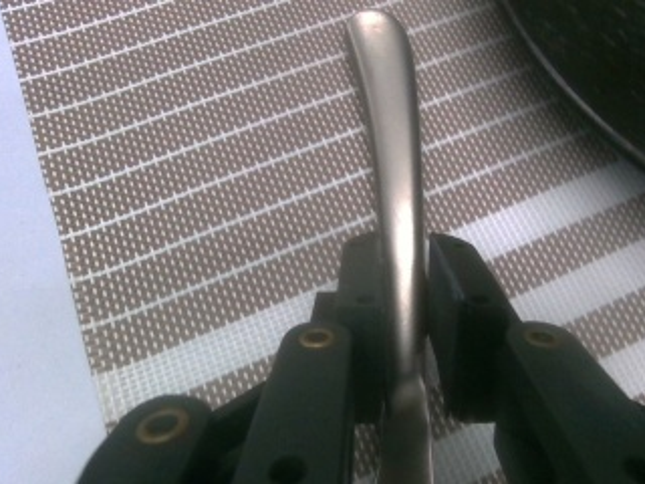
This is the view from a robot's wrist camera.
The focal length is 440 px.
Please report the distance between the lens and the spot at pixel (99, 434).
A) 51 mm
B) 106 mm
Answer: B
In the actual world, the spot at pixel (263, 345) is how far from the spot at pixel (3, 65)?
A) 113 mm
B) 52 mm
Answer: A
I want to know how far the spot at pixel (603, 168) is from the camera.
A) 80 mm
B) 117 mm
C) 171 mm
D) 250 mm
Answer: B
Which has the larger depth value, the spot at pixel (3, 65) or the spot at pixel (263, 345)?
A) the spot at pixel (263, 345)
B) the spot at pixel (3, 65)
Answer: B
